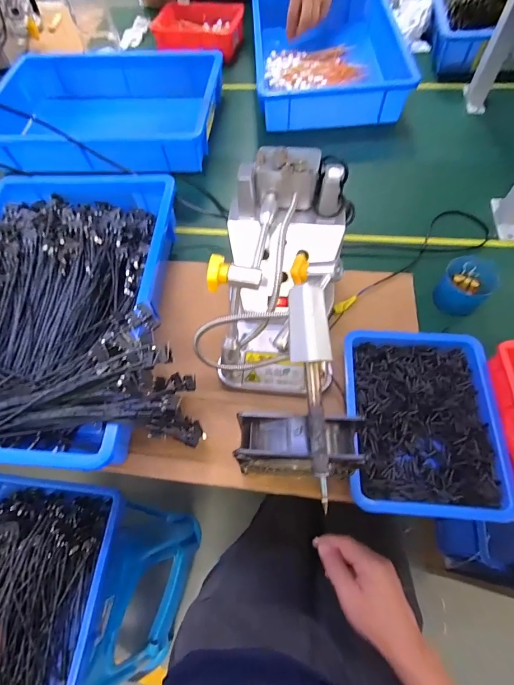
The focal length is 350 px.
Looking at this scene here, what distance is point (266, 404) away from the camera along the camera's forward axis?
0.455 meters

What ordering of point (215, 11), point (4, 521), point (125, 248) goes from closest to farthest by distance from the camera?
point (125, 248) < point (4, 521) < point (215, 11)

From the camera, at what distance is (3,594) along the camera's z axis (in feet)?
1.719

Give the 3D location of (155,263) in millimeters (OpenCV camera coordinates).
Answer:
(-137, -106, 470)

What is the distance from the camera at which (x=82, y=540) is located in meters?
0.570

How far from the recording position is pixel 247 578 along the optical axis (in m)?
0.533

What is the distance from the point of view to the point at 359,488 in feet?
1.231

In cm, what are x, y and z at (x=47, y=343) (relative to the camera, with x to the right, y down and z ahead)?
(-28.7, 0.2, 46.9)

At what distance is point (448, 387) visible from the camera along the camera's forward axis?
43.8 cm

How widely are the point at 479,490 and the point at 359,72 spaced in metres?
0.853

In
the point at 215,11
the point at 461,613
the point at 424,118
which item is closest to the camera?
the point at 424,118

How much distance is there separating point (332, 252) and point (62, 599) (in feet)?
2.203

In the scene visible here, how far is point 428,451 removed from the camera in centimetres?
40.6

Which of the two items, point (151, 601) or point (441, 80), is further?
point (151, 601)

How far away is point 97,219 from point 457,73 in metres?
0.813

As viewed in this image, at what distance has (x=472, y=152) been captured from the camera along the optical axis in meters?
0.680

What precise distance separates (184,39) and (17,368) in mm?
821

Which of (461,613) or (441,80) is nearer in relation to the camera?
(441,80)

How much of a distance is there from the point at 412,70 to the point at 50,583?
107.9 cm

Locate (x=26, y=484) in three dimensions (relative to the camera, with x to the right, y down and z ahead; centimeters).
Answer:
(-44.0, 27.2, 64.6)

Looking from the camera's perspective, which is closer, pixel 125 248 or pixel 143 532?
pixel 125 248

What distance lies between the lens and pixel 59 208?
1.672 feet

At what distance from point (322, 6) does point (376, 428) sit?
0.877 m
